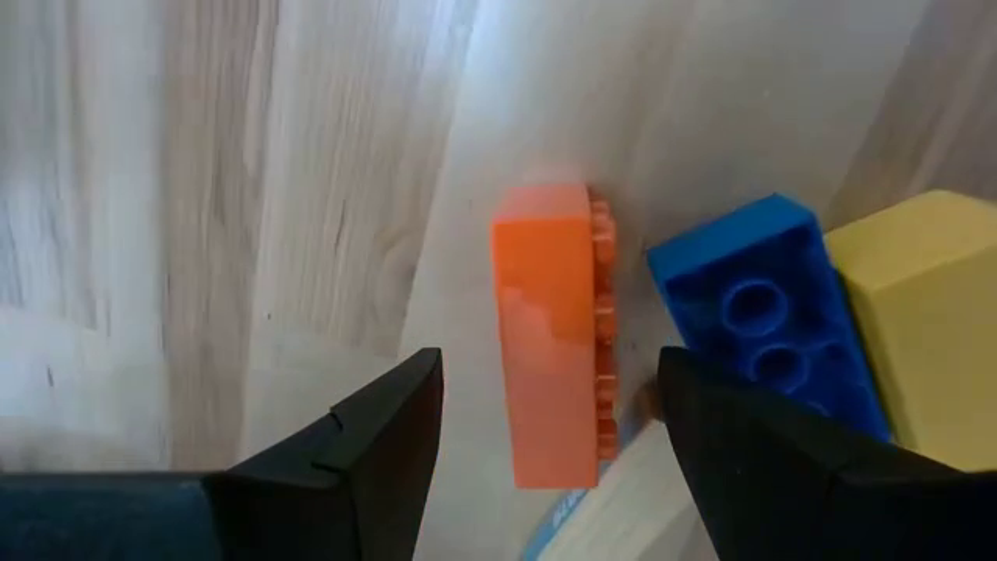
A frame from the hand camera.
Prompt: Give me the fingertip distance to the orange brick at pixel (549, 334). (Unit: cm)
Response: approximately 1.2 cm

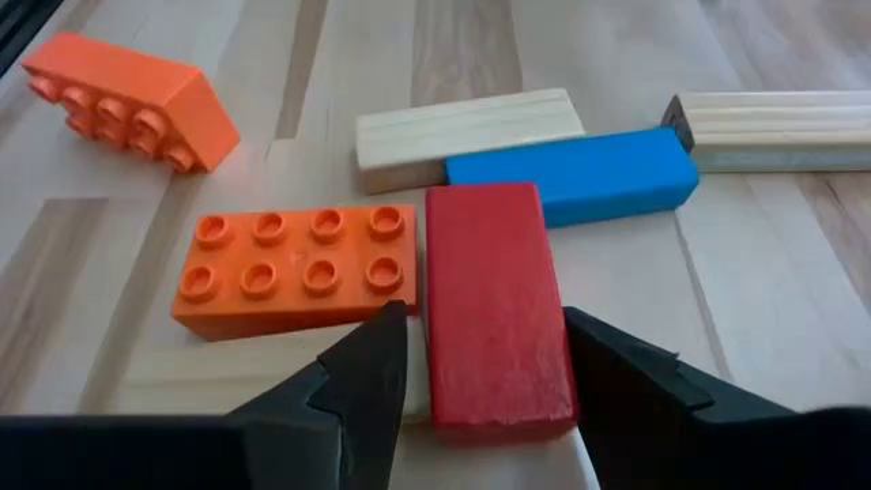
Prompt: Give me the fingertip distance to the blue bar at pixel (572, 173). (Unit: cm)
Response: approximately 5.8 cm

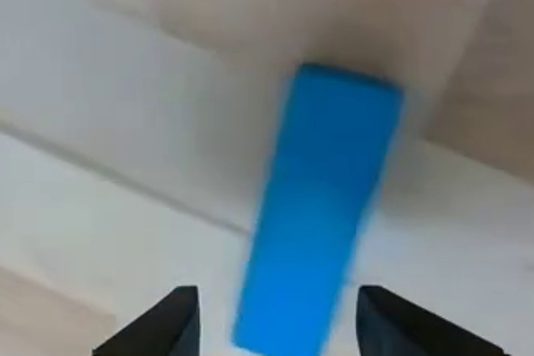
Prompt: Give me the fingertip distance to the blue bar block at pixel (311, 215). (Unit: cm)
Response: approximately 2.8 cm

